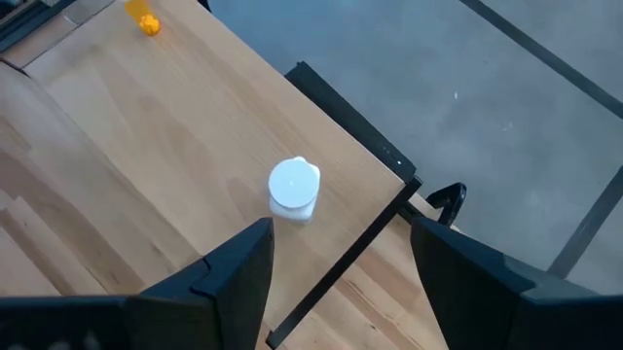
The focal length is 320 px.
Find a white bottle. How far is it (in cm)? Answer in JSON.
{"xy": [295, 174], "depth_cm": 24.3}
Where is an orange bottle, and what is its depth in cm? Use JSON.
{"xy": [141, 16], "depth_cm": 33.9}
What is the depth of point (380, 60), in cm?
148.5
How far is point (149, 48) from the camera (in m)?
0.350
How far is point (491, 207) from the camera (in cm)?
135.6
